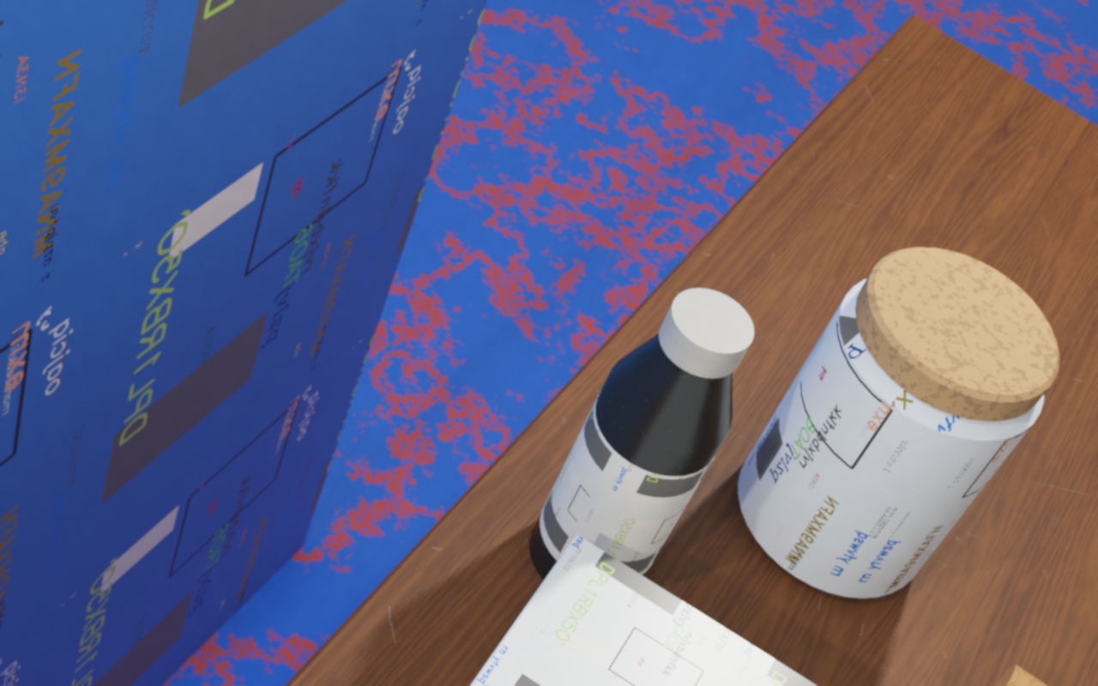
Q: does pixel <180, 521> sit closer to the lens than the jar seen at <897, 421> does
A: no
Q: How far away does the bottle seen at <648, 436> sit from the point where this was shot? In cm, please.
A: 60cm
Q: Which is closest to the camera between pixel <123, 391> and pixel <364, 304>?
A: pixel <123, 391>
